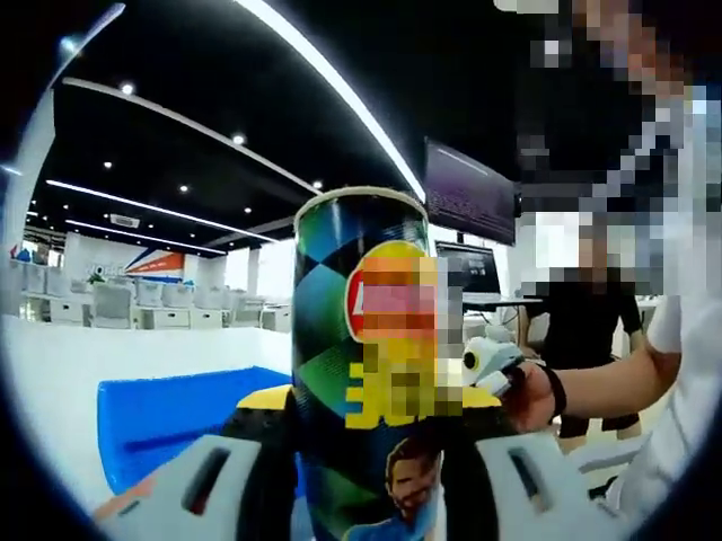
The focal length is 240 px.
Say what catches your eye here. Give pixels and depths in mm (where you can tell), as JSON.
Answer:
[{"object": "blue box", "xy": [168, 415]}, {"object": "tall chip container", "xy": [370, 361], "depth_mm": 77}]

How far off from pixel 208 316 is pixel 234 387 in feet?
7.606

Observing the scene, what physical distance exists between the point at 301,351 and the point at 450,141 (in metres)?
3.134

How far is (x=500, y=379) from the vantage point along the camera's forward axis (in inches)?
7.52

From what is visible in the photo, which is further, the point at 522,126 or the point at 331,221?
the point at 522,126

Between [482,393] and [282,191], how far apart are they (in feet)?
14.682

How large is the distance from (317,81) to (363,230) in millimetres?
2536

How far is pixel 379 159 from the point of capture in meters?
3.123

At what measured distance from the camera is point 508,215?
1.007 metres

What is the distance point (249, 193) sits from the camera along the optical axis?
387.0cm

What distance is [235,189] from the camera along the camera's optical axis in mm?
3668

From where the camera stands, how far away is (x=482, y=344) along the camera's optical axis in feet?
0.907

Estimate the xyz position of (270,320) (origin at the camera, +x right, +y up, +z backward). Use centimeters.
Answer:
(-124.5, -58.0, -278.4)

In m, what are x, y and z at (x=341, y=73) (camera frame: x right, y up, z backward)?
(-0.211, 1.538, -1.325)

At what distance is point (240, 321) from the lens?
239.3cm

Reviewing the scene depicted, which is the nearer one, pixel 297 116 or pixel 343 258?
pixel 343 258

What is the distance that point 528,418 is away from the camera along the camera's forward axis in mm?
190

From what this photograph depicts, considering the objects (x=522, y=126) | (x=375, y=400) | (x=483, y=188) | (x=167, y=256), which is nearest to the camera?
(x=375, y=400)
